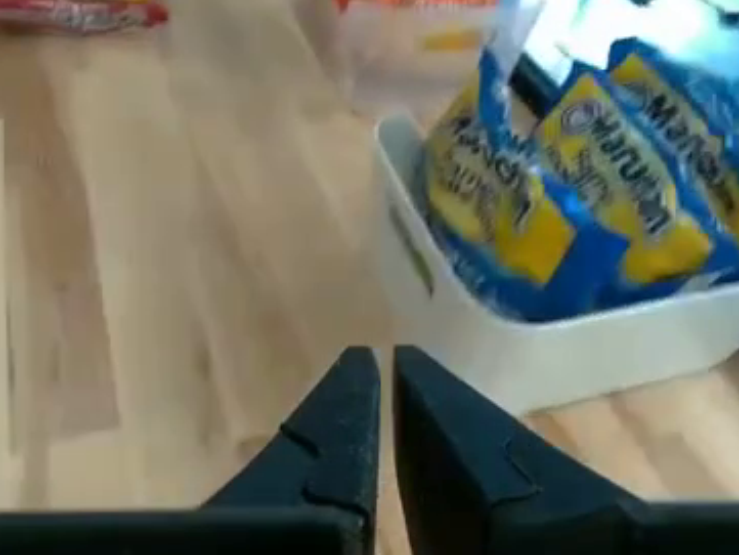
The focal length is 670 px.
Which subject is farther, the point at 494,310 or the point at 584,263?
the point at 494,310

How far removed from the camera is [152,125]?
415mm

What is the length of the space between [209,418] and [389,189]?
128 mm

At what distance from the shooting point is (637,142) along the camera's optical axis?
0.979ft

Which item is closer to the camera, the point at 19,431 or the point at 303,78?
the point at 19,431

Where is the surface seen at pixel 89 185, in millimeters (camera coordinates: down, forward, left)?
(-53, 369, 161)

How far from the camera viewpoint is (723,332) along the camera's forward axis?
1.039 ft

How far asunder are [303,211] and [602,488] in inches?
13.04

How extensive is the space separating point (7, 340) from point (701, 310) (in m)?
0.302

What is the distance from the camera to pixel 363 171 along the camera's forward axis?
1.381ft

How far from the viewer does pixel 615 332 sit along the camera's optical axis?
0.888 ft

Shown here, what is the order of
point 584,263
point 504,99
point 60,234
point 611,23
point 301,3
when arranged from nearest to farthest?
point 584,263, point 504,99, point 60,234, point 301,3, point 611,23

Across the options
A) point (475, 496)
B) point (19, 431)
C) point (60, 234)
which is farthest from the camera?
point (60, 234)

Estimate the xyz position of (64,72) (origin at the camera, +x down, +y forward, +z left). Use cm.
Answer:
(-14.0, 43.6, 20.8)

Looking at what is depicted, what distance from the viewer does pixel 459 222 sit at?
0.297 metres

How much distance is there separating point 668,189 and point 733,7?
10.772 ft

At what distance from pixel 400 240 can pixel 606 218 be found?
0.090 m

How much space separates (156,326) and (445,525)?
0.859 ft

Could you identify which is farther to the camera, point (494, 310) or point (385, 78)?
point (385, 78)

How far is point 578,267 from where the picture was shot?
0.238m

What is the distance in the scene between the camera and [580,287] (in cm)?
24.3

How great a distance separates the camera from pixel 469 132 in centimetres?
29.1

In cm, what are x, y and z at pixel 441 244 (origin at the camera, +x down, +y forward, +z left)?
(-1.5, 30.6, -3.2)
